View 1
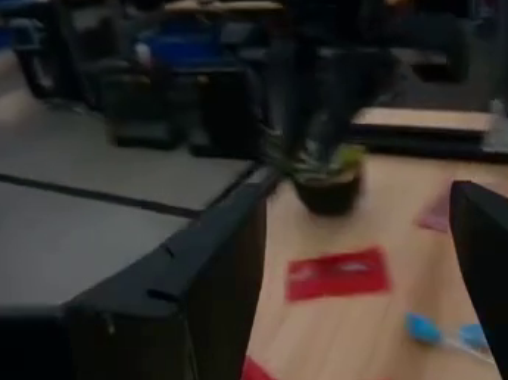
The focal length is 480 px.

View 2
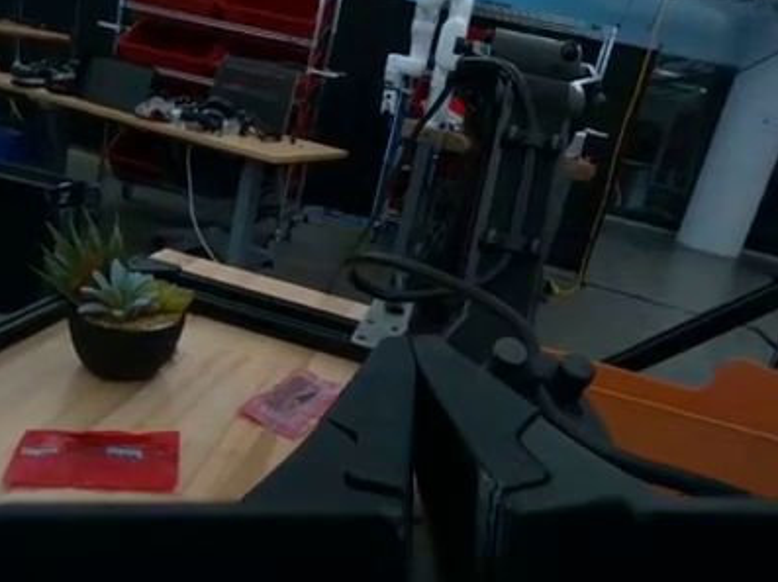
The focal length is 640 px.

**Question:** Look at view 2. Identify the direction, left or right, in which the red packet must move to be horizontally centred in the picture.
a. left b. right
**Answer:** b

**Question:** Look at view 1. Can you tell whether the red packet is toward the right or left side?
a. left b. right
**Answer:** b

